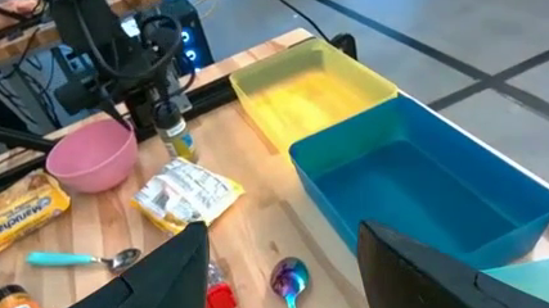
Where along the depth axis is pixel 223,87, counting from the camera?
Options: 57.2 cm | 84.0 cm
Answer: 84.0 cm
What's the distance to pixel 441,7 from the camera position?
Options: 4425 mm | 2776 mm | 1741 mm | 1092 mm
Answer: 2776 mm
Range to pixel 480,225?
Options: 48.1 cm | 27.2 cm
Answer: 48.1 cm
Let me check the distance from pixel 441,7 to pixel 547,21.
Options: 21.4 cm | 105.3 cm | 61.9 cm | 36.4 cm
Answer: 61.9 cm
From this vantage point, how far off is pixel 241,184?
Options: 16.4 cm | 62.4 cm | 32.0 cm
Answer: 62.4 cm
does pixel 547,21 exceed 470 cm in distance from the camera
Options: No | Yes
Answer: No
